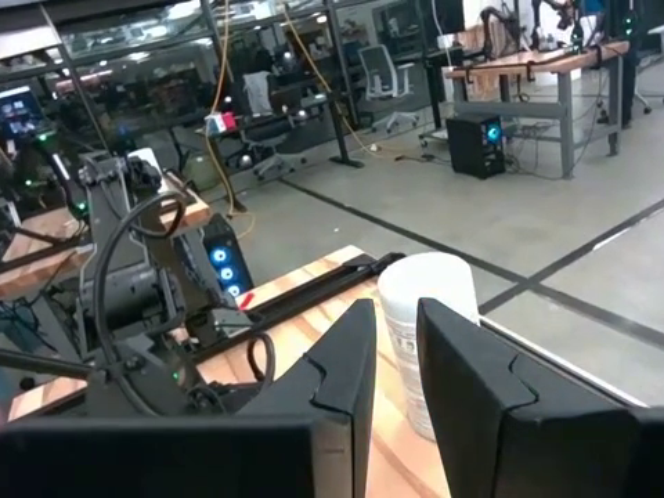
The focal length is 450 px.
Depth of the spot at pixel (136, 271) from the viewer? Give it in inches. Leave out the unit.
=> 16.0
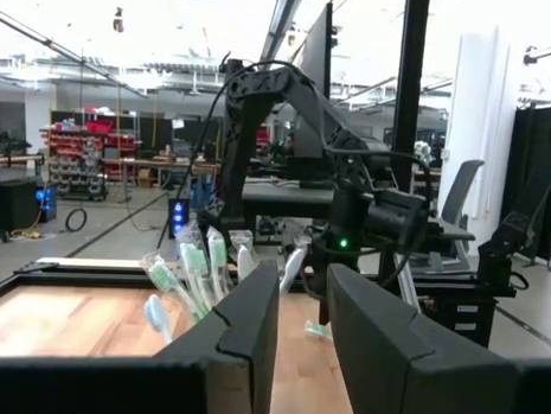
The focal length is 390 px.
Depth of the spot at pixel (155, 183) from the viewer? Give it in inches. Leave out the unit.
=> 187.6
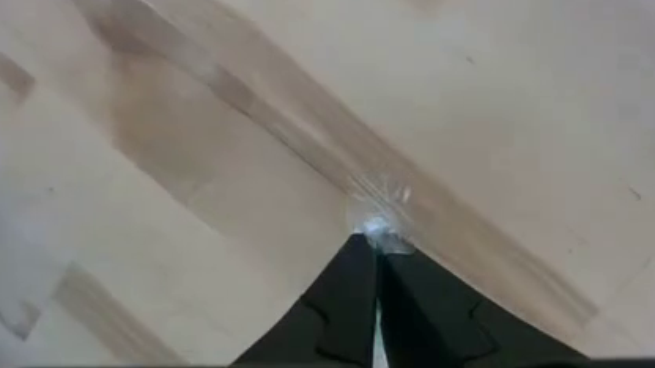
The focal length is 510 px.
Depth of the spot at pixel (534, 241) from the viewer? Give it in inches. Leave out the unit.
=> 5.4
